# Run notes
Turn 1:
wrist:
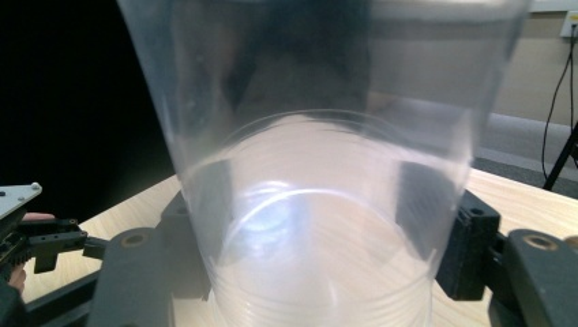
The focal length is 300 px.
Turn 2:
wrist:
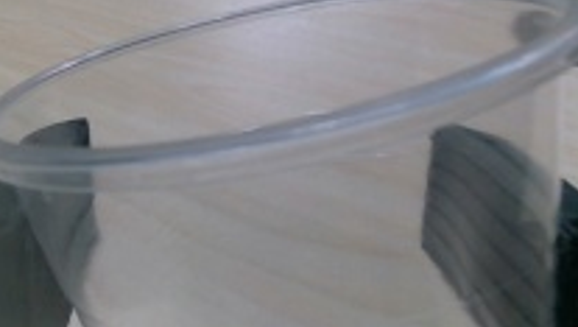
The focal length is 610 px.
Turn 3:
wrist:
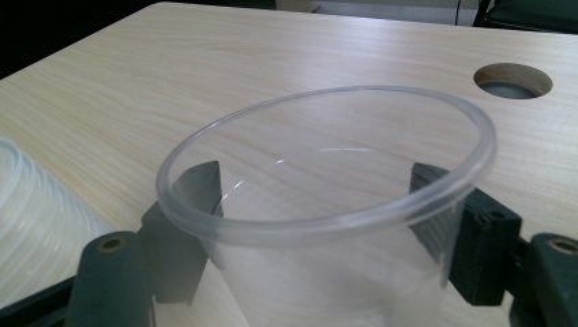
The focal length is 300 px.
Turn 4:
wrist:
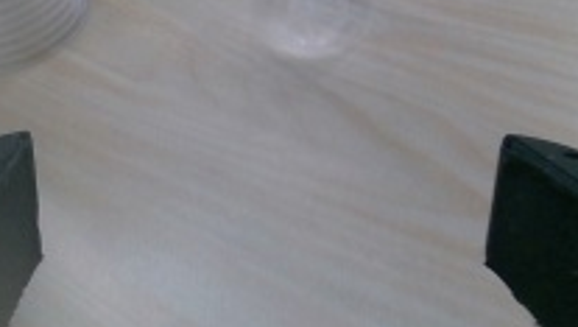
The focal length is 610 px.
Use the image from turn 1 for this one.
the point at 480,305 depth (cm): 27.7
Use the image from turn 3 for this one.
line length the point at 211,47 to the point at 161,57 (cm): 6.3
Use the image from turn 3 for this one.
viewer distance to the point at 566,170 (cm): 16.4
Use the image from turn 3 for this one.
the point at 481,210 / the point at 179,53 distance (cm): 36.8
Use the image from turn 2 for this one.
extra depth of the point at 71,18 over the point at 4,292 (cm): 23.9
